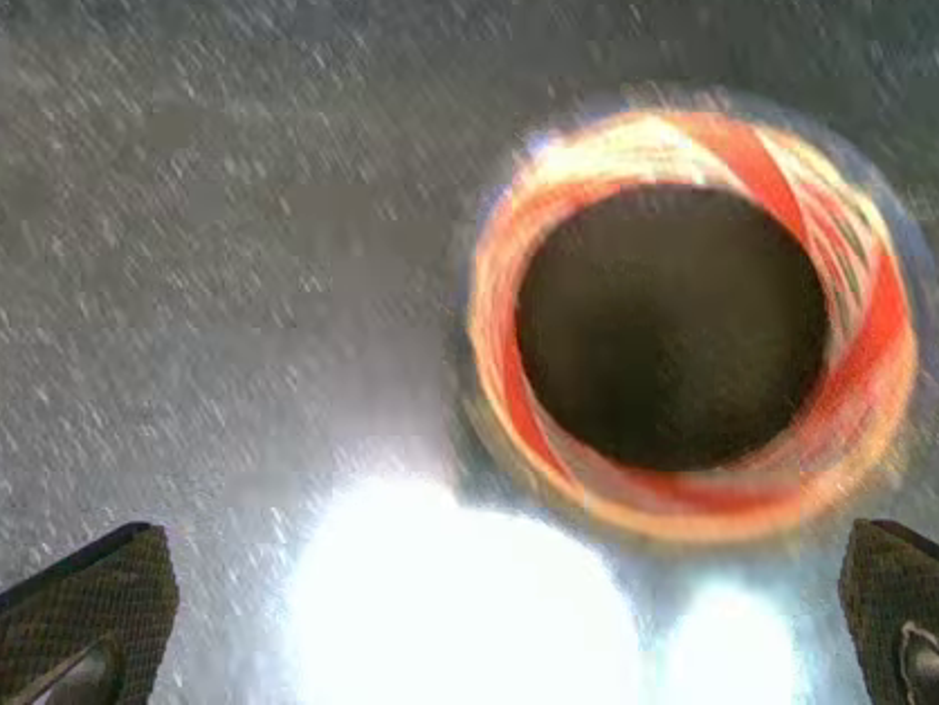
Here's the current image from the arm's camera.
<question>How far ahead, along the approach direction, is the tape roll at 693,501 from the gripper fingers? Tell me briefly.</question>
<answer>That'd be 3.5cm.</answer>
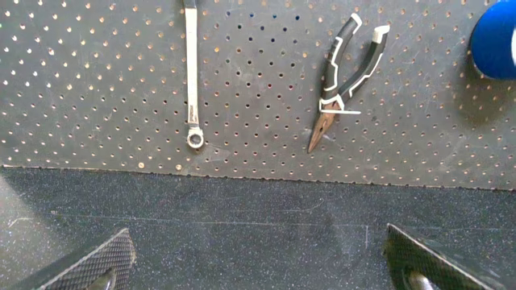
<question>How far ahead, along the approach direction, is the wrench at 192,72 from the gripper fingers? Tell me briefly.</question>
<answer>That'd be 24.1cm.</answer>
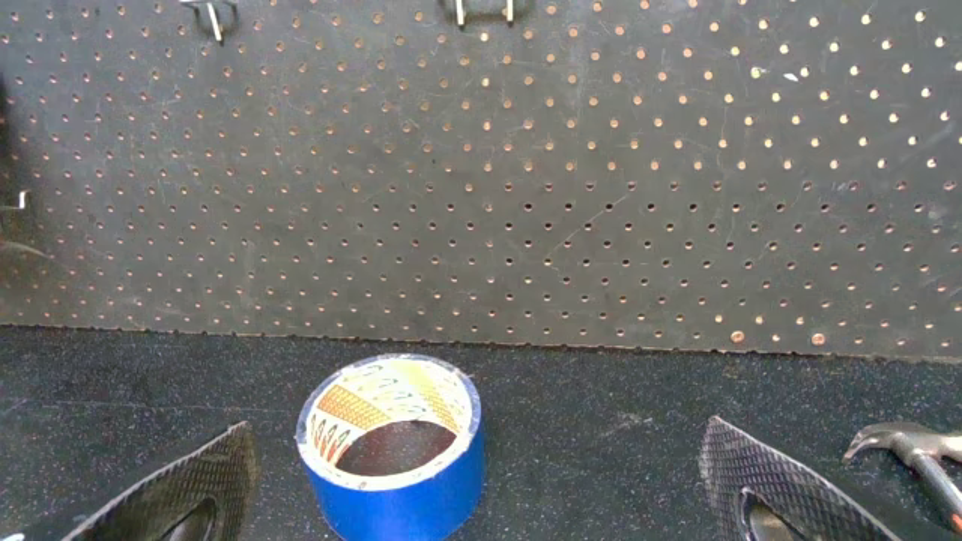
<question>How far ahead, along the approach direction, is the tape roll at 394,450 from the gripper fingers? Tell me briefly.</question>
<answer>That'd be 13.2cm.</answer>
